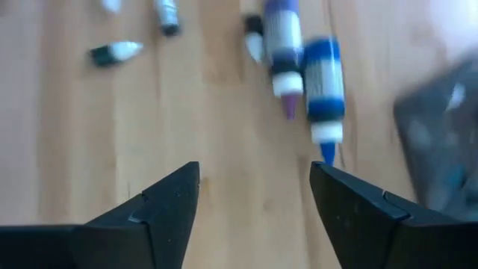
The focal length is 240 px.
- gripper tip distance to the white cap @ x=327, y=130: 13.6 centimetres
